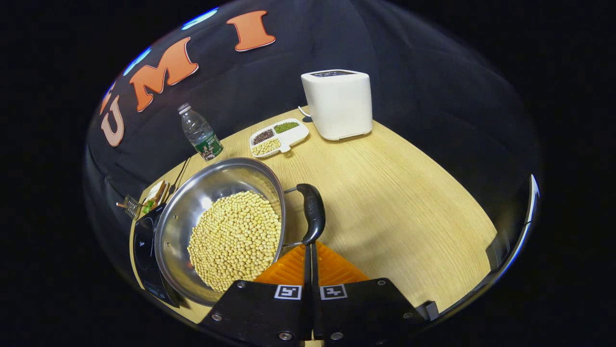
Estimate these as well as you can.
Please report the distance between the lens and the white appliance at <339, 103>. Report lengths in millimeters. Digits only. 242
Say the depth of the steel pot at <205, 193>. Report lengths in millimeters. Digits only. 257
Does the point at <384, 213> lie beyond 92 millimeters of the camera? Yes.
Need the farther of the point at <392, 276> and the point at <227, 268> from the camera. point at <227, 268>
The point at <306, 80> vs the point at <263, 253>, which is nearer the lens? point at <263, 253>
Assess if the point at <196, 191> is at a larger distance from the camera than the point at <361, 193>. Yes.
